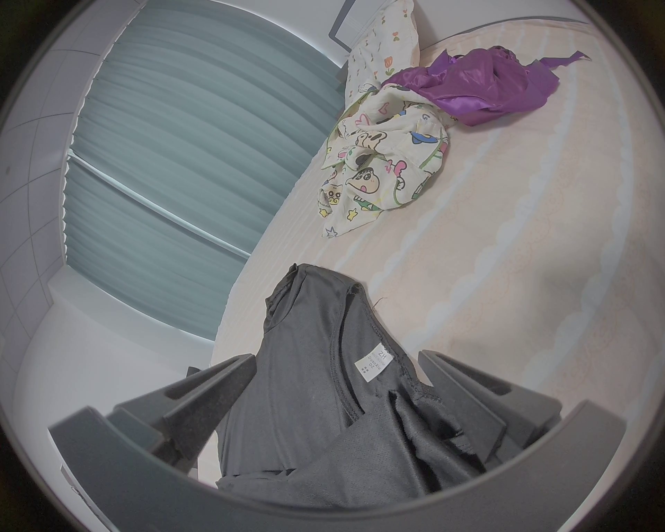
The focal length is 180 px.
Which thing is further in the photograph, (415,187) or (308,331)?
(308,331)

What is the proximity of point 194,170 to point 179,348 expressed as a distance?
2.119 metres

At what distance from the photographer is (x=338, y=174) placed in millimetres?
291

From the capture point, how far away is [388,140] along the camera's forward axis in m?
0.179

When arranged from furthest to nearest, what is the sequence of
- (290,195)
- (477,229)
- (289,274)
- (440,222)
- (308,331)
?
(290,195), (289,274), (308,331), (440,222), (477,229)

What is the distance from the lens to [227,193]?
1.298 metres

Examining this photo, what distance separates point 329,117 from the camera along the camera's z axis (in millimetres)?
1196

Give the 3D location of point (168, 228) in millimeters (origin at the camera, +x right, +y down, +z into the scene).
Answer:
(-1500, -343, 1268)

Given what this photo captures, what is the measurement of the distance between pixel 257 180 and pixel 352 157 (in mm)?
1389

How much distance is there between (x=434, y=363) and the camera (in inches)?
2.85

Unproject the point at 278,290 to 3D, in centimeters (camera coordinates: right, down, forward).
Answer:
(-11.6, 5.2, 37.8)

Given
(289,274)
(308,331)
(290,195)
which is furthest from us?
(290,195)

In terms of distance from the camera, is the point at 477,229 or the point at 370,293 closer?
the point at 477,229

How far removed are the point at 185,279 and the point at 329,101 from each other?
2.173 meters

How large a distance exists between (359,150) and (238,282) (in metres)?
1.212

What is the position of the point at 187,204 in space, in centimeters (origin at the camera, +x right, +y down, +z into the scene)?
(-123.7, -52.8, 123.1)

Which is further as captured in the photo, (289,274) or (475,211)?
(289,274)

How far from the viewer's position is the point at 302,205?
2.105 feet

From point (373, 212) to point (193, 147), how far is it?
1.611m

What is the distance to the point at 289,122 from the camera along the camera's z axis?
1140mm

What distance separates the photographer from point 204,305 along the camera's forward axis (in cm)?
181.9

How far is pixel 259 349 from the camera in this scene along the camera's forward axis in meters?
0.355

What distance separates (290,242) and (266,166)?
1.114 m
